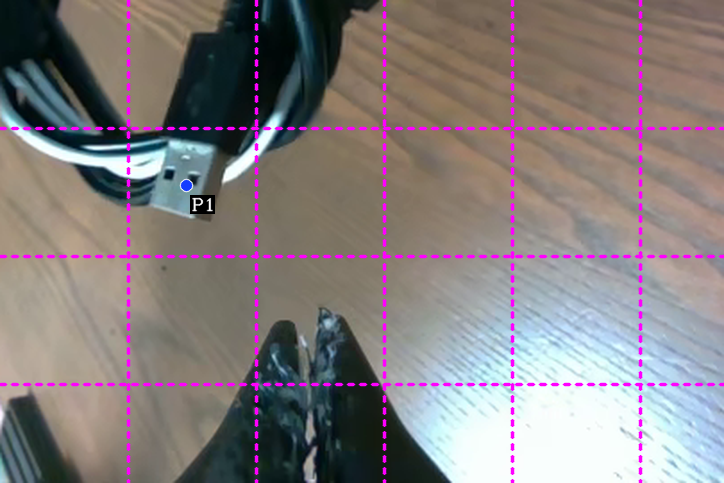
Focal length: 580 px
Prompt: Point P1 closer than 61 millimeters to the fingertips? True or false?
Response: True

